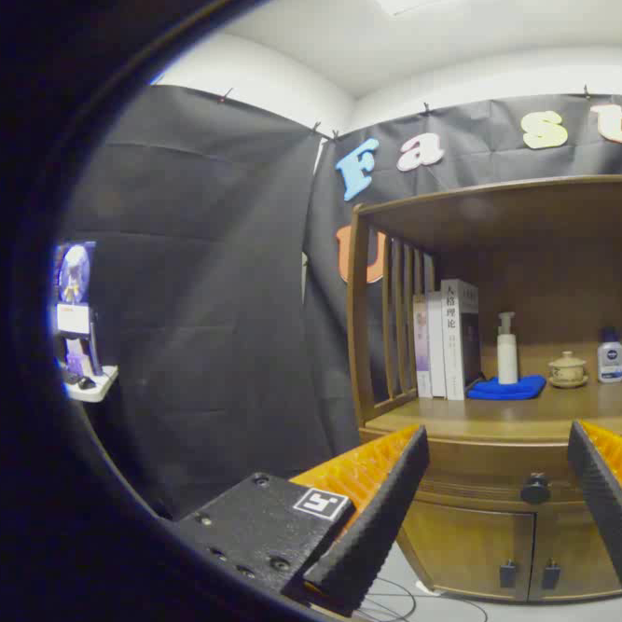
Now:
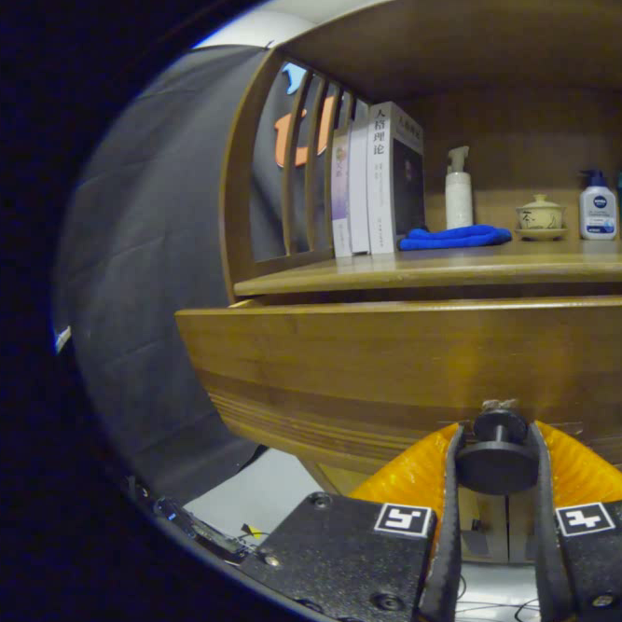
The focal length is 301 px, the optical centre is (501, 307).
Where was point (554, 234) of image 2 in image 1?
[576, 384]
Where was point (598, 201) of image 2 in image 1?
[610, 354]
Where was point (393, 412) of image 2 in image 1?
[497, 488]
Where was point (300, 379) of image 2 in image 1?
[448, 473]
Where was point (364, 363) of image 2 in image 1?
[488, 468]
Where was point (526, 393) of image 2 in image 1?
[556, 479]
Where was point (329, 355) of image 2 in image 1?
[470, 465]
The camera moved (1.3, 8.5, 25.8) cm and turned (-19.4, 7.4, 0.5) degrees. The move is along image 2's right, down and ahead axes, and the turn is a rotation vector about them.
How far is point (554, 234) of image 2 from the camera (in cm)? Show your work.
Same point in image 1: (576, 384)
Lens distortion: too large to triangulate
Depth by eye ≈ 44.1 cm
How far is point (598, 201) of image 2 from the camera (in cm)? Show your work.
Same point in image 1: (610, 354)
Lens distortion: too large to triangulate
Depth by eye ≈ 45.6 cm
